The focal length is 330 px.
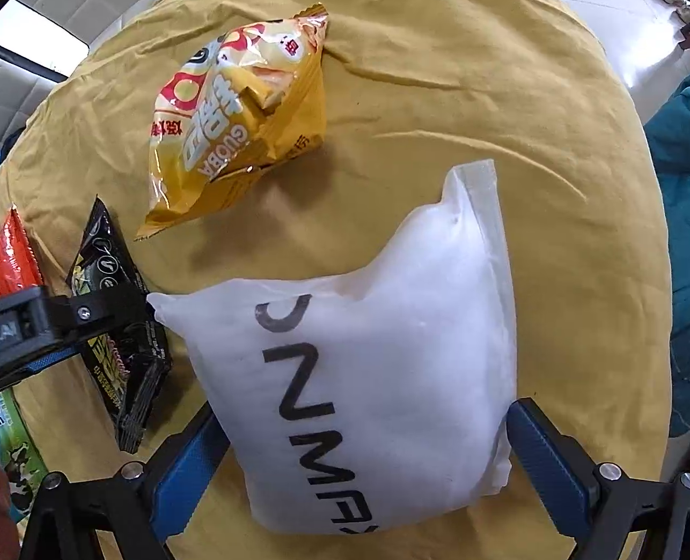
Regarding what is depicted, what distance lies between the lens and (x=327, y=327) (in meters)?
0.08

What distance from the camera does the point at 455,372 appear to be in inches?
3.31

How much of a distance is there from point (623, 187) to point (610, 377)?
79 millimetres

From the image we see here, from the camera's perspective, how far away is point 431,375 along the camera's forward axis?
0.08 metres

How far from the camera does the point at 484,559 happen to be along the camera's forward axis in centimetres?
11.6

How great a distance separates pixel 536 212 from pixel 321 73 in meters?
0.10

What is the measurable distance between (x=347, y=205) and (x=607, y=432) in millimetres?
150

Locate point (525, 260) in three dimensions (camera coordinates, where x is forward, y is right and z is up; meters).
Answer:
(0.104, 0.063, 0.008)

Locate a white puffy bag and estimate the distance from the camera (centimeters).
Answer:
(372, 370), 8.0 centimeters

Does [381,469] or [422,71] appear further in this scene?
[422,71]

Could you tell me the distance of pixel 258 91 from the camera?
0.08 m

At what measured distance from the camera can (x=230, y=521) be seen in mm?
144

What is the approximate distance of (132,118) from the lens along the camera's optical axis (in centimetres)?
13.1

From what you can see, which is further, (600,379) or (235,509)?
(235,509)

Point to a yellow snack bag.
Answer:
(243, 118)

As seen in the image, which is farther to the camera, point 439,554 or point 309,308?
point 439,554

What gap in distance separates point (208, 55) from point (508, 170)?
0.405 ft

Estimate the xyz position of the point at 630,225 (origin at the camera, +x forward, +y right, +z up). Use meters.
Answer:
(0.094, 0.114, 0.025)

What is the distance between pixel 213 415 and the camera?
0.09 meters
